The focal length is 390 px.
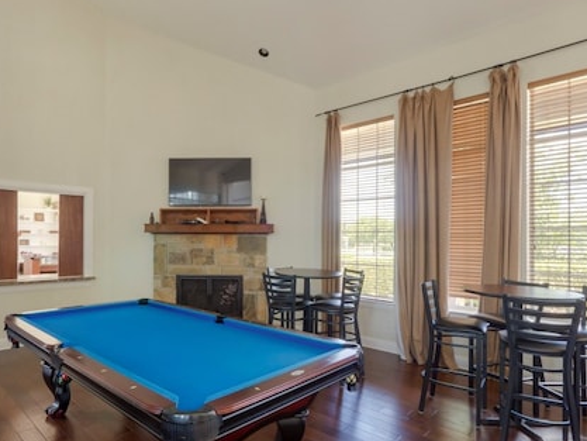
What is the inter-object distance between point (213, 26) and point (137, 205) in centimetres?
258

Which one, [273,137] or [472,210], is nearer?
[472,210]

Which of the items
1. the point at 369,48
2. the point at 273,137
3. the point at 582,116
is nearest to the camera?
the point at 582,116

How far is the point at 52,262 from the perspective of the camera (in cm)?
730

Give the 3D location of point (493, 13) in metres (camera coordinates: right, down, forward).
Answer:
(1.82, -1.92, 4.12)

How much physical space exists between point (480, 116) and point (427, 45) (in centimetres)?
98

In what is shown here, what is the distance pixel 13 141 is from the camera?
171 inches

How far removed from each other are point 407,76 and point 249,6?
197cm

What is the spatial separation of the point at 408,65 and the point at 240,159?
2398 millimetres

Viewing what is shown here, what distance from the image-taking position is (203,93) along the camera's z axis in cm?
576

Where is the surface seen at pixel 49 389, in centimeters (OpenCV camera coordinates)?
(-202, 140, 293)

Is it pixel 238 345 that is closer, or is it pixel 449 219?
pixel 238 345

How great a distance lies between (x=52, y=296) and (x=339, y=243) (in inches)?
150

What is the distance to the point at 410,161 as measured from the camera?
15.2 ft

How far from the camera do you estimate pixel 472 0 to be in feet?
13.1

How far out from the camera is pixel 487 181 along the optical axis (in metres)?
4.16

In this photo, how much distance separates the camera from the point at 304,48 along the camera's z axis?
5.02 meters

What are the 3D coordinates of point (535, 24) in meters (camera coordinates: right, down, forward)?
(2.16, -1.77, 4.07)

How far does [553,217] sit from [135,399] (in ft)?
12.9

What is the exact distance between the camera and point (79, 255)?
16.3 ft

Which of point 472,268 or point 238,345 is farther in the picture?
point 472,268

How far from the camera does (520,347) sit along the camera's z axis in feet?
9.06

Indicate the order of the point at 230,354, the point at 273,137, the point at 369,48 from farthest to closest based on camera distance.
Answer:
the point at 273,137 → the point at 369,48 → the point at 230,354
